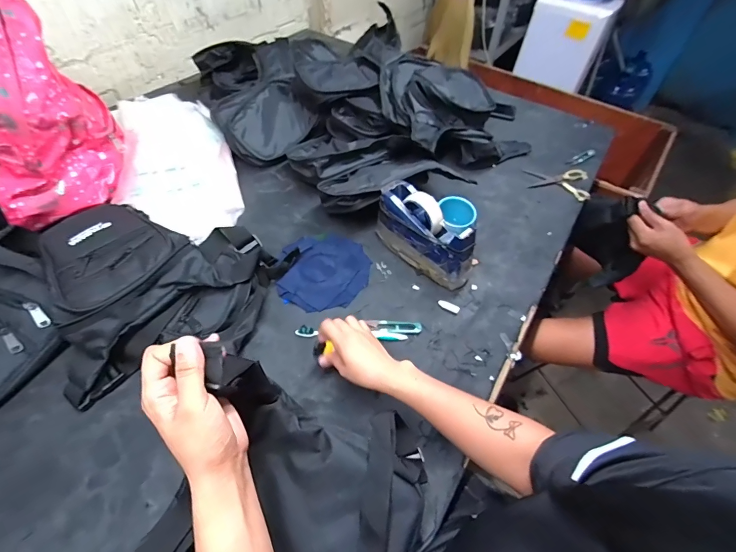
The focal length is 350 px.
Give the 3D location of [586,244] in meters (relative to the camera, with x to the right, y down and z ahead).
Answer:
(0.533, -0.075, 0.838)

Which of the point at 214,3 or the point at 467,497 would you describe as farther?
the point at 214,3

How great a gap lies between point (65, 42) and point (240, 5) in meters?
0.54

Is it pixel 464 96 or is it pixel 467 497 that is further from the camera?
pixel 464 96

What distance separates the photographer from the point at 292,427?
1.280 ft

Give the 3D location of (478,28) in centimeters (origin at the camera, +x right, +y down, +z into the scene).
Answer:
(54.6, -121.6, 170.3)

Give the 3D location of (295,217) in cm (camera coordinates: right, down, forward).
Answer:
(-15.4, -12.4, 75.3)

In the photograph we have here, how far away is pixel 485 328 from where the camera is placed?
601 millimetres

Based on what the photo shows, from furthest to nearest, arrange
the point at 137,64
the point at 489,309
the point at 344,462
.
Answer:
the point at 137,64
the point at 489,309
the point at 344,462

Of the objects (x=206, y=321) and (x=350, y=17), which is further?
(x=350, y=17)

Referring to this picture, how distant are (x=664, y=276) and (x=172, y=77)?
1491mm

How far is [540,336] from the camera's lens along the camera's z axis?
0.86 m

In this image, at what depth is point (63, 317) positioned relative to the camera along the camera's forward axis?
500mm

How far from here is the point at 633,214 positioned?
67.8 centimetres

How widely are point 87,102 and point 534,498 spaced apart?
3.015 ft

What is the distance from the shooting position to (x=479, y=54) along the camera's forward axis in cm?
178.0

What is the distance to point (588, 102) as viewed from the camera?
4.807 feet

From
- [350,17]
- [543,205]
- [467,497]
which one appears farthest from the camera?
[350,17]

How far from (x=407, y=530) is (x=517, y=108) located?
1.08m

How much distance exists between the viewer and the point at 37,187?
62.9 cm

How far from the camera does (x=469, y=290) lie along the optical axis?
25.47 inches

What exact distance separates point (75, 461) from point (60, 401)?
0.10 m

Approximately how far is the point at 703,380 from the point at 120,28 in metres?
1.65
